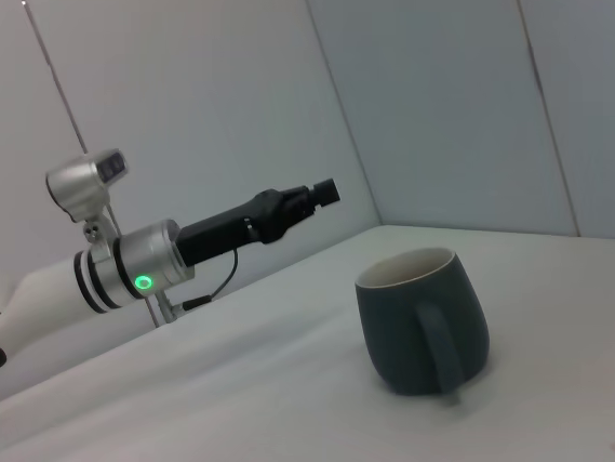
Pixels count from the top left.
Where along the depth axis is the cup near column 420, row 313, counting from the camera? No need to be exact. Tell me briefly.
In this image, the depth of the cup near column 420, row 313 is roughly 46 cm.
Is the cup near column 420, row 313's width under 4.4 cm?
no
